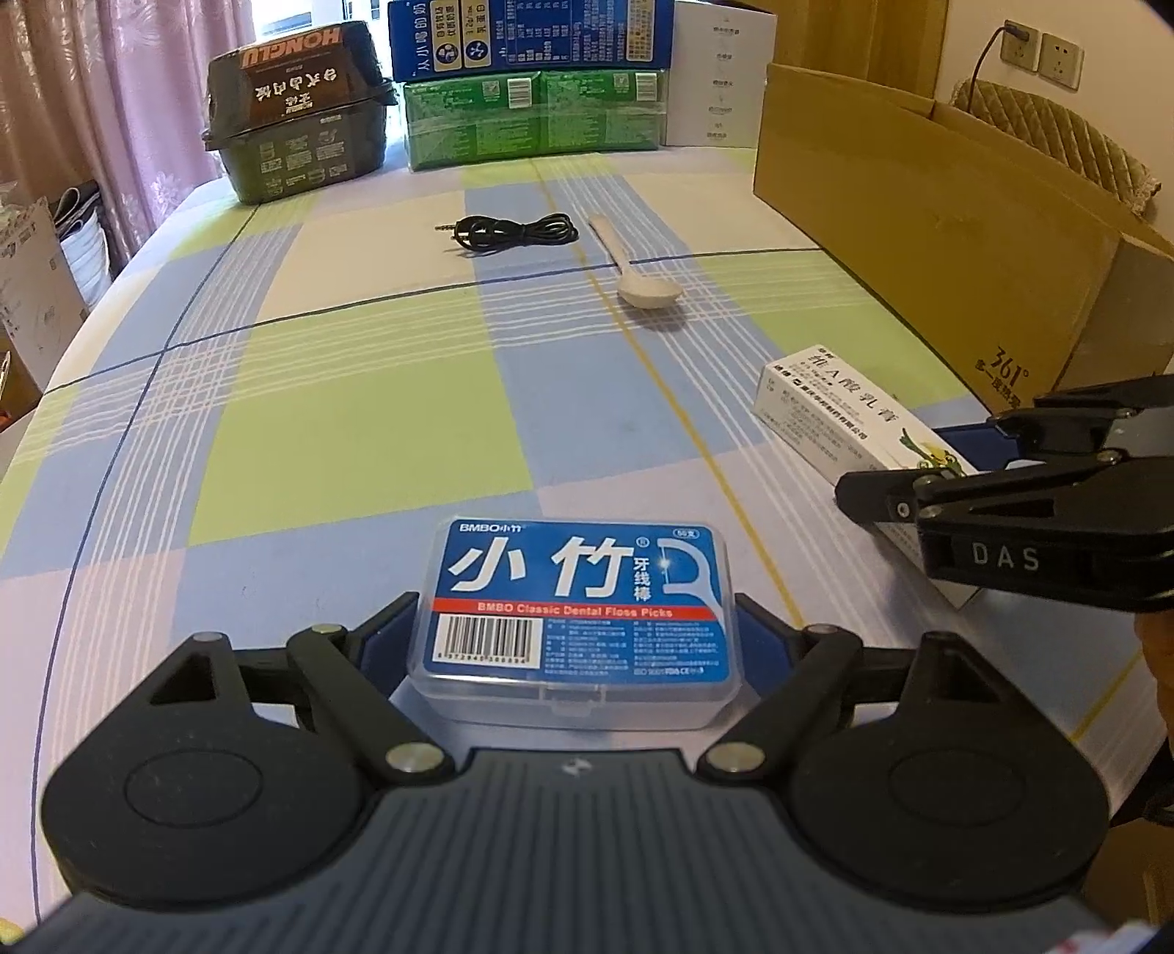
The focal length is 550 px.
Which of the spoon at pixel (x=637, y=289) or the blue label at pixel (x=544, y=601) sits with a smaller gap to the image's lower border?
1. the spoon
2. the blue label
Answer: 2. the blue label
Does the left side of the frame lie nearer to the dark container at pixel (x=295, y=107) than the right side does?
1. no
2. yes
Answer: 2. yes
Measuring x from the photo's centre, increasing to the right, is the box at pixel (x=980, y=282)'s horizontal error negative or positive?
1. negative
2. positive
Answer: 2. positive
